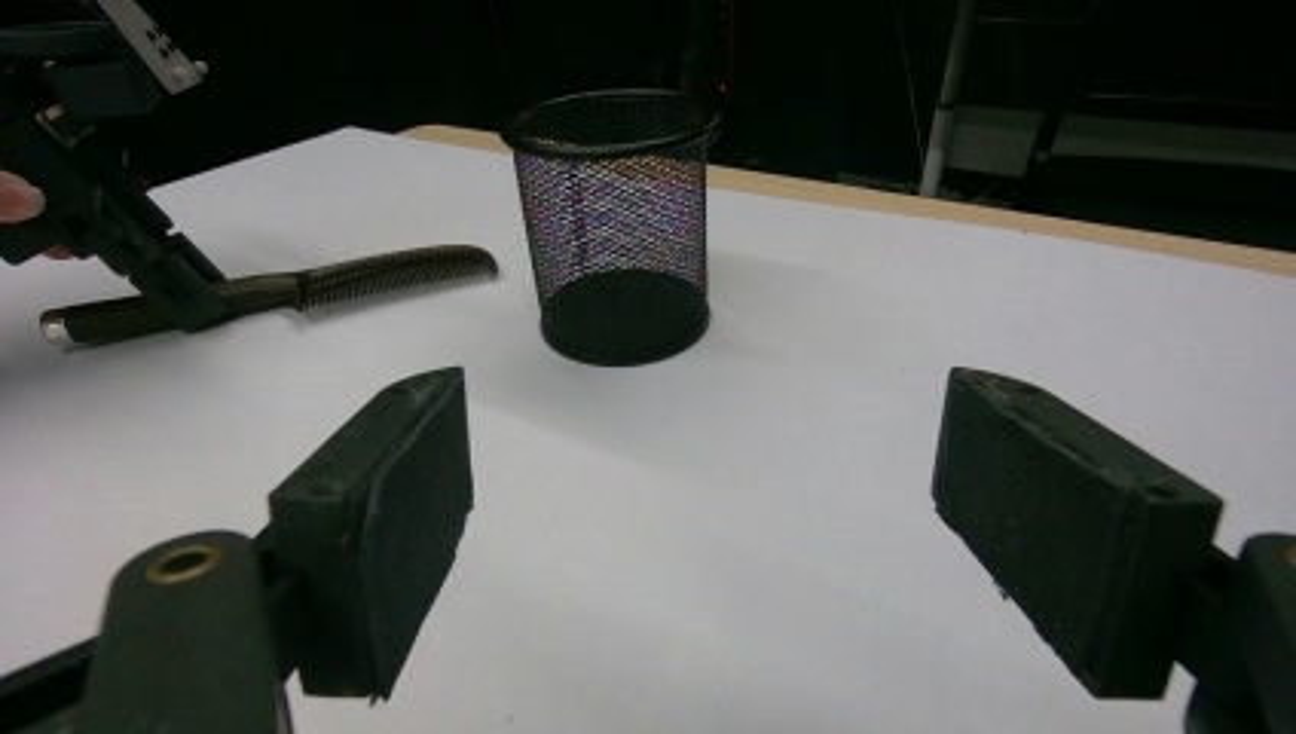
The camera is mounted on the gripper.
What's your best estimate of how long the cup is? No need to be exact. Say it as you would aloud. One hundred twenty-eight millimetres
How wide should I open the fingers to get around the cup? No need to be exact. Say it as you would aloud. Seventy-four millimetres
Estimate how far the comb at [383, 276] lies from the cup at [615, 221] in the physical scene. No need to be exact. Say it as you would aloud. One hundred sixty-five millimetres
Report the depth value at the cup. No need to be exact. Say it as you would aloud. Two hundred fifty-nine millimetres
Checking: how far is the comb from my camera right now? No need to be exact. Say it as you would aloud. Three hundred sixty millimetres
